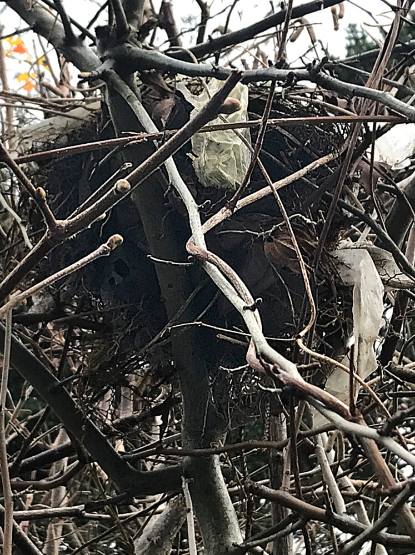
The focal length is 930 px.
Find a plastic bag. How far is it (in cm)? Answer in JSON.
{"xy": [219, 145], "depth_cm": 50.6}
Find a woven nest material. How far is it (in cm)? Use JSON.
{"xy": [226, 241], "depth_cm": 51.3}
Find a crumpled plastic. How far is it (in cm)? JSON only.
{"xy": [363, 318], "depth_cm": 48.1}
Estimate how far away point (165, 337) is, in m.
0.543
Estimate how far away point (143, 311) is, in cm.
54.8
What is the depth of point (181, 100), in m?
0.516
